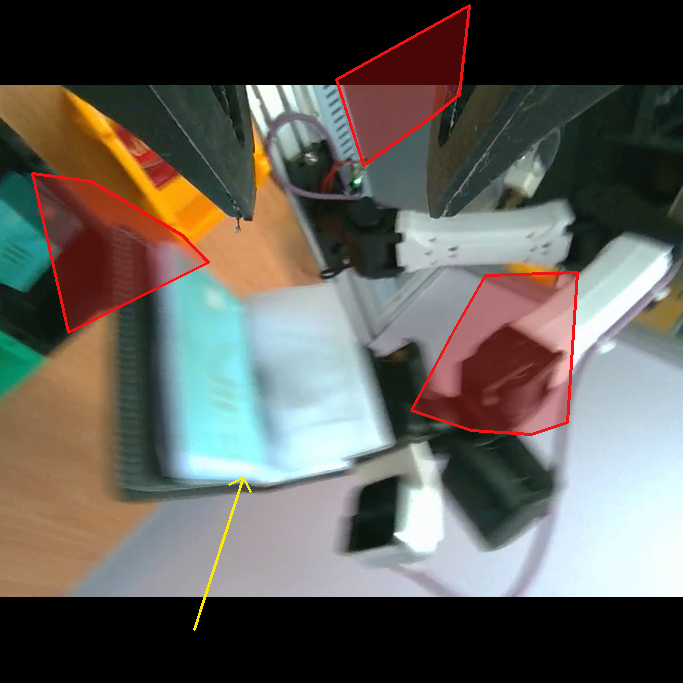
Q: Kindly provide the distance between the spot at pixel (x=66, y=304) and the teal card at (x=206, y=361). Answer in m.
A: 0.304 metres
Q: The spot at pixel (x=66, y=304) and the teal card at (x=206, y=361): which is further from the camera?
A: the spot at pixel (x=66, y=304)
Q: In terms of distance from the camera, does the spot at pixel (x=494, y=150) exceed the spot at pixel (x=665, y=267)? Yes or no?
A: no
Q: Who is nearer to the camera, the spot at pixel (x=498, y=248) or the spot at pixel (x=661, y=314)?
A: the spot at pixel (x=498, y=248)
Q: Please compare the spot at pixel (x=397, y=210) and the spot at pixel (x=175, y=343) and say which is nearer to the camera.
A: the spot at pixel (x=175, y=343)
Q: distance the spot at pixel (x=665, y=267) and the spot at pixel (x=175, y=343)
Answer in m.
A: 0.452 metres
